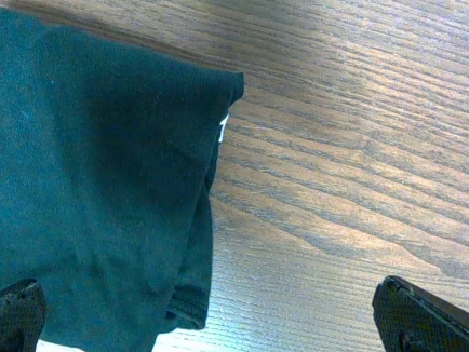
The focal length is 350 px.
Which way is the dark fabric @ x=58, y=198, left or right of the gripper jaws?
left
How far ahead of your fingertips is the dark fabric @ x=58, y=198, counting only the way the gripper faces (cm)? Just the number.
8.5
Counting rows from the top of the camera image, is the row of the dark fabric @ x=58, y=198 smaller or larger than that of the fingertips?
smaller
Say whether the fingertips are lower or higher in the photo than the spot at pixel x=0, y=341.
higher
